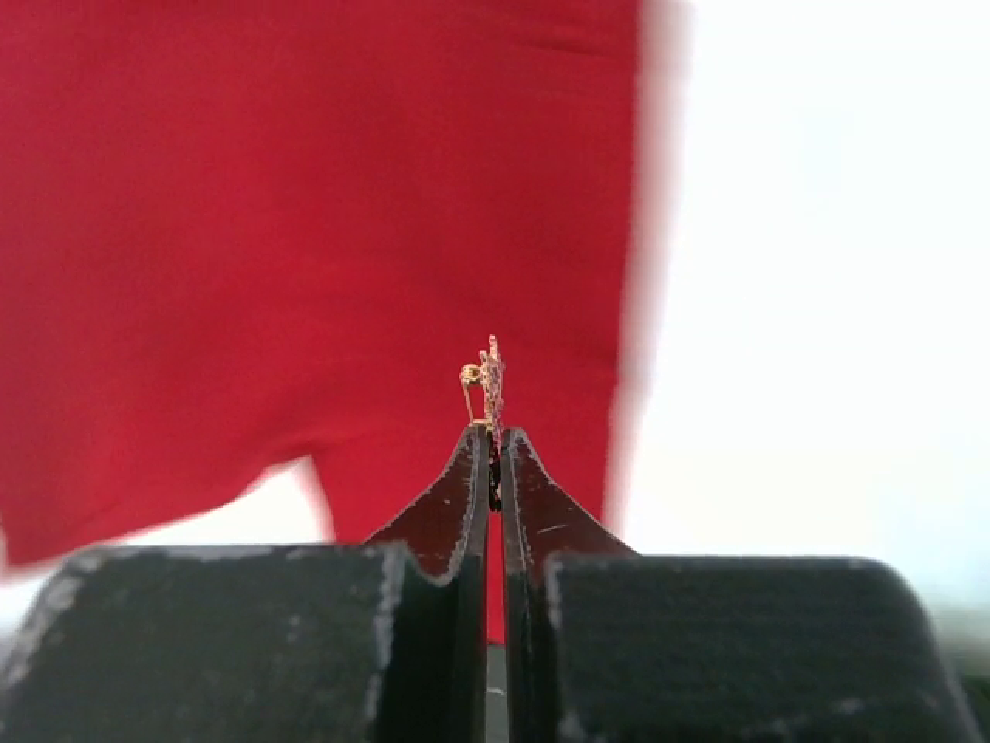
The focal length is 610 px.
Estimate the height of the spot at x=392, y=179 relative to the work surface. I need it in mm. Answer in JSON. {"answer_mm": 0}
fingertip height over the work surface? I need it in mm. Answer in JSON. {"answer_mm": 169}
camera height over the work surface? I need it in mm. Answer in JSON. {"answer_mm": 303}
